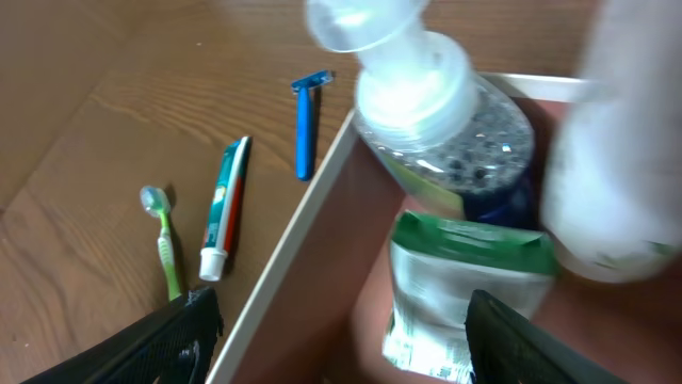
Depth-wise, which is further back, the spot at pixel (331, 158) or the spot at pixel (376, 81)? the spot at pixel (331, 158)
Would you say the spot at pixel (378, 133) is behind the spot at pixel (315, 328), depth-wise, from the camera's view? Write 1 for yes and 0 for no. 0
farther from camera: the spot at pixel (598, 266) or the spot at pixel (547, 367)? the spot at pixel (598, 266)
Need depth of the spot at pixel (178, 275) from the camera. 12.5in
